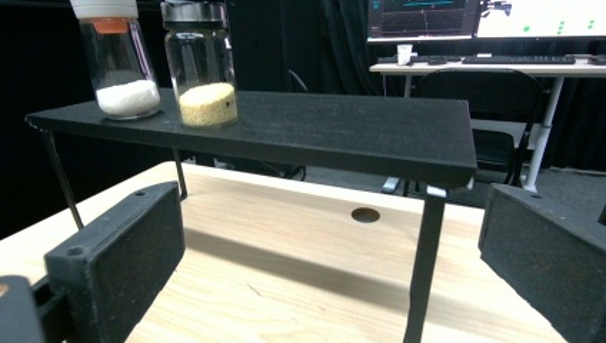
Pixel 35,52 is at a depth of 1.081 m.
From the viewpoint of this photo, pixel 256,75 is 1.795 m away.
In this photo, of pixel 398,187 and pixel 509,249, the more distant one is pixel 398,187.
The depth of pixel 572,27 is 1.443 m.
The camera's distance to pixel 282,307 is greater than its distance to pixel 159,132 by 0.072 m.
The vector from pixel 398,187 to pixel 282,307 has a length of 1.676 m.
A string stretched from pixel 509,249 to pixel 35,52 would measure 1.474 m.
Pixel 159,132 lies at a distance from pixel 572,27 of about 1.915 m.
